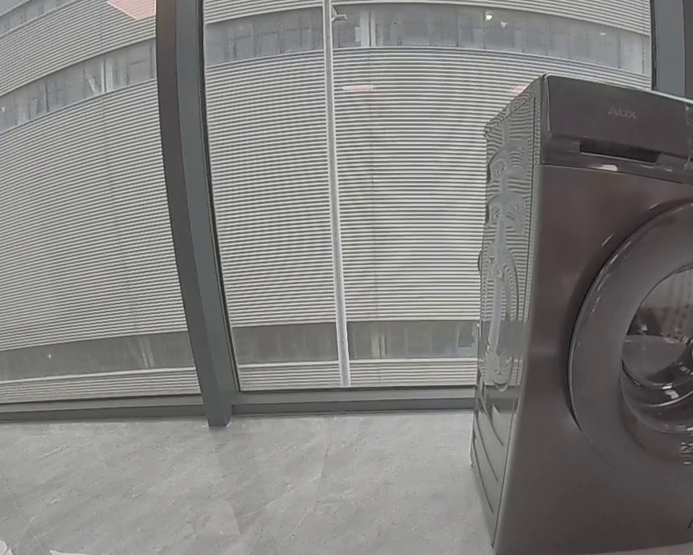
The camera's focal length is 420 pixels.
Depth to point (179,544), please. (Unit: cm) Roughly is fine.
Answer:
77 cm from the camera.
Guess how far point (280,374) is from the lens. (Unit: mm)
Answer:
Approximately 1434 mm.
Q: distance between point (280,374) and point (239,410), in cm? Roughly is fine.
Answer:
Looks like 19 cm.
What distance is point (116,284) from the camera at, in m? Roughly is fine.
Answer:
1.40 m.
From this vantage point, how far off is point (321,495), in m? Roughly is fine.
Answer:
I'd say 0.91 m.
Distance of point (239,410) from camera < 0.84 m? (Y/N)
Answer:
N
